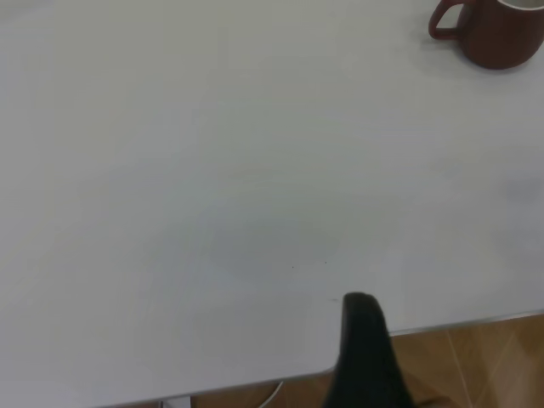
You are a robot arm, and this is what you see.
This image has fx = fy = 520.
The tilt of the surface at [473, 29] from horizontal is 87 deg.
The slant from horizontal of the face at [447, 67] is 0 deg.
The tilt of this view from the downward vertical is 25 deg.
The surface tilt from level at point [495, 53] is 86 deg.
